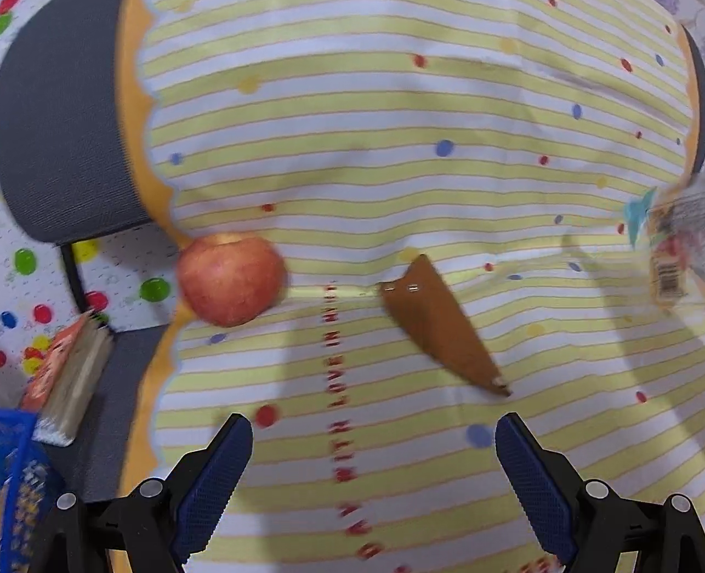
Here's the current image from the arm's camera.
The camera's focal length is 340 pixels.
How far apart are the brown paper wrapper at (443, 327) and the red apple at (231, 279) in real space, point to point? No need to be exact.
Looks like 14 centimeters.

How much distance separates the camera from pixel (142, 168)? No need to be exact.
Looks like 20 centimeters.

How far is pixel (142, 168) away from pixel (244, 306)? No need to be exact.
~13 centimeters

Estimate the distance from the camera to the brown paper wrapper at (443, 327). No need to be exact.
That's 21 centimeters.

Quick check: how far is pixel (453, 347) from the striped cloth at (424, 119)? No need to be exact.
Roughly 15 centimeters.

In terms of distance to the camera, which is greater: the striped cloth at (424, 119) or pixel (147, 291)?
Pixel (147, 291) is farther.

